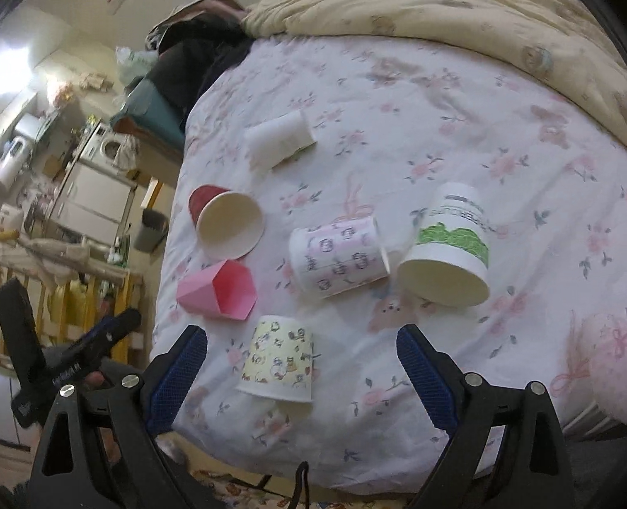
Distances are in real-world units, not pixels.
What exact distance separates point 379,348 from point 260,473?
0.22 meters

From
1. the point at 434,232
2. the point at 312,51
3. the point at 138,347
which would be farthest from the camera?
the point at 138,347

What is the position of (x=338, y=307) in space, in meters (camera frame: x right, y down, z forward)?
(0.024, 0.050, 0.239)

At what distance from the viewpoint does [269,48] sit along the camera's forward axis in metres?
0.58

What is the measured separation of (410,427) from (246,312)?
8.27 inches

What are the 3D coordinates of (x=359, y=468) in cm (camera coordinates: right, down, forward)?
(4.5, 19.3, 16.8)

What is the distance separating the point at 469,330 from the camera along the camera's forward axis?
167 mm

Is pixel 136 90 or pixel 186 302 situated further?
pixel 136 90

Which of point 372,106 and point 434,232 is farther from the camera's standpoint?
point 372,106

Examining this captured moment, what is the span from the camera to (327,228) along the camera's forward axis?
21.2 centimetres

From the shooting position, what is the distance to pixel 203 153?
1.536 feet

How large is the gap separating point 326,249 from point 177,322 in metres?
0.26

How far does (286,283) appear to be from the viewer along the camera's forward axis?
11.09 inches

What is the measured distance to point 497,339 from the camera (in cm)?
15.4

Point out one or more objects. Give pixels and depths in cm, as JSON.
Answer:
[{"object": "bed", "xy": [457, 119], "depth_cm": 23.5}, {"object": "cartoon-print cup", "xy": [279, 361], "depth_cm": 18.8}]

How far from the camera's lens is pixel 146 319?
1.32 metres

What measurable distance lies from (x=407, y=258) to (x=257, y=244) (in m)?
0.21

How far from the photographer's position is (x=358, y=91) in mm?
336
